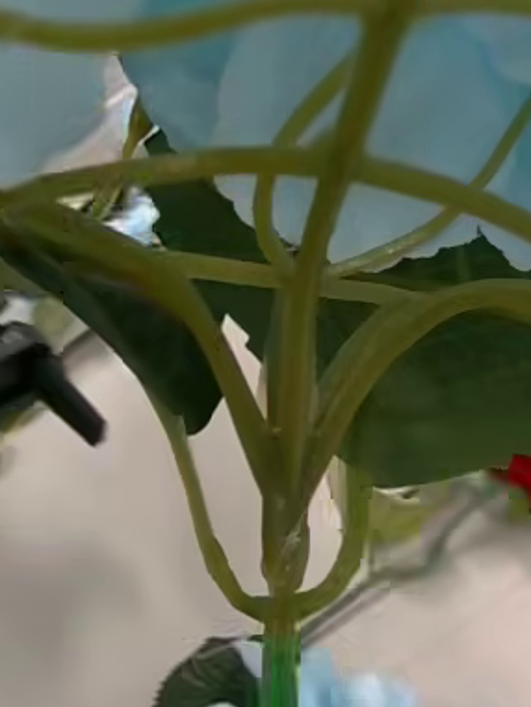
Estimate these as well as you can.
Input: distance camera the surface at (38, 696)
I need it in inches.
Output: 17.8 inches
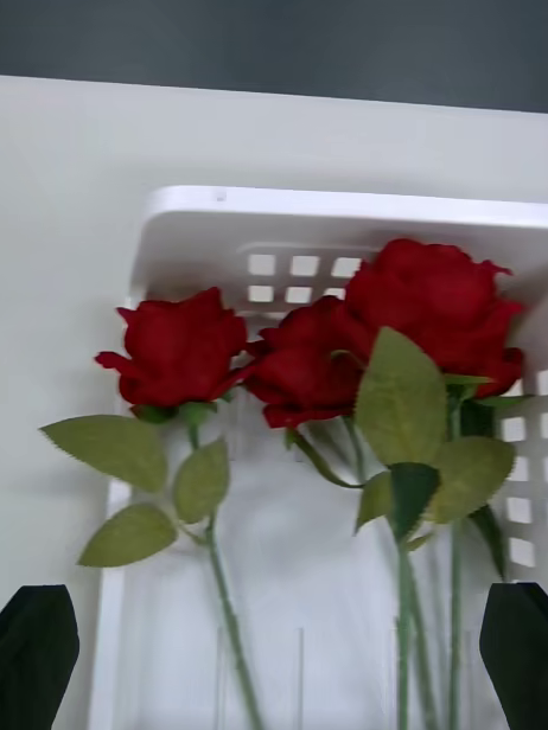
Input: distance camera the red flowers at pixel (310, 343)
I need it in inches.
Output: 10.3 inches
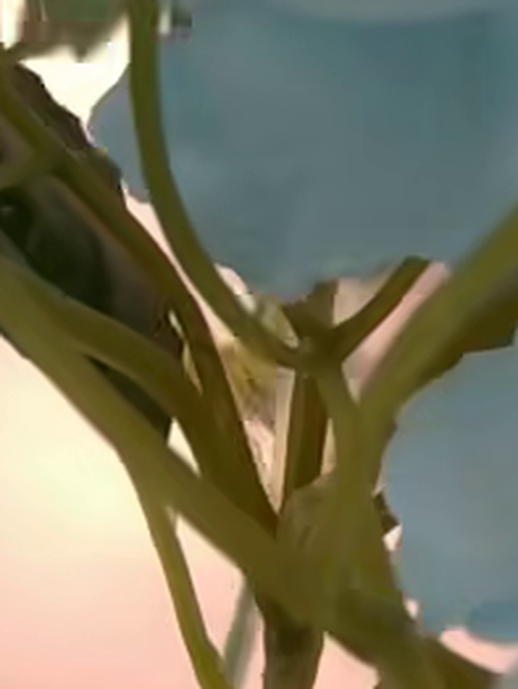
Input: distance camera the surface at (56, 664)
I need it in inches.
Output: 17.3 inches
